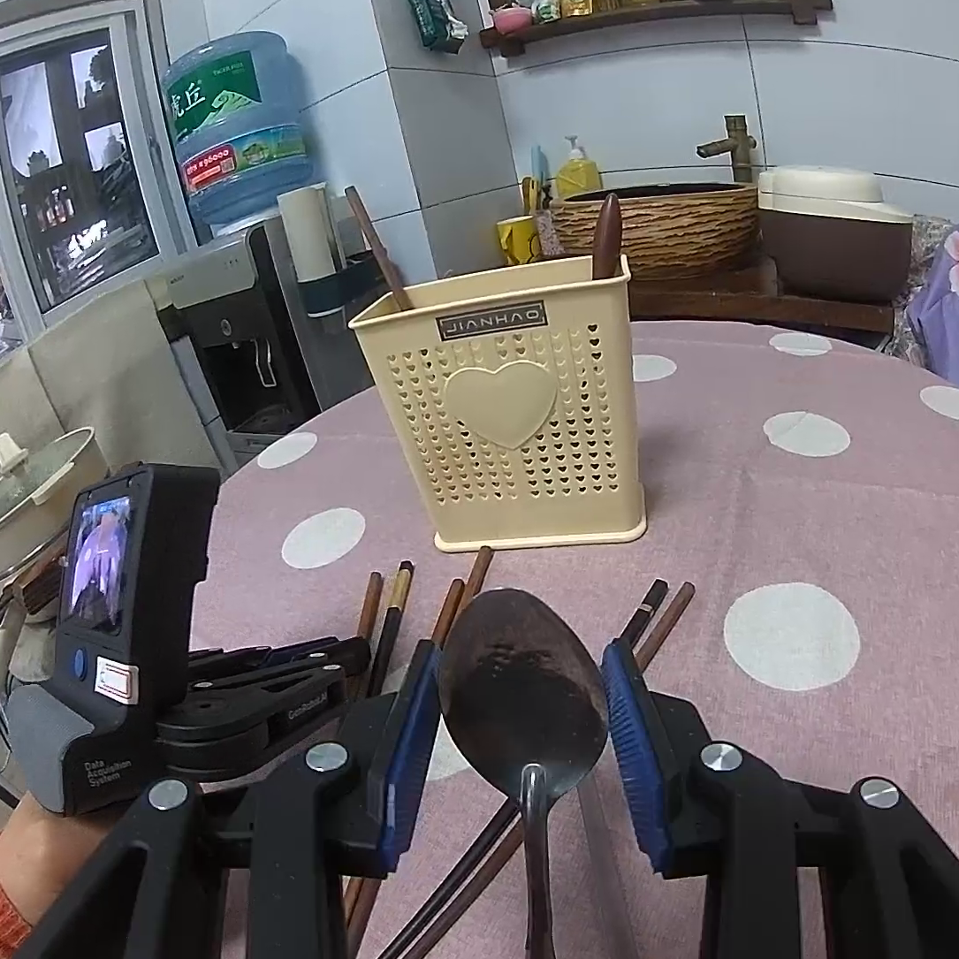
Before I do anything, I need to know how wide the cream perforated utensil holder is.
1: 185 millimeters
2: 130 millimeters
2

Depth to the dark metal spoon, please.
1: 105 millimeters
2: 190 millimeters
1

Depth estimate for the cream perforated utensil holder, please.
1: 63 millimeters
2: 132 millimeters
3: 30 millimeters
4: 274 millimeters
4

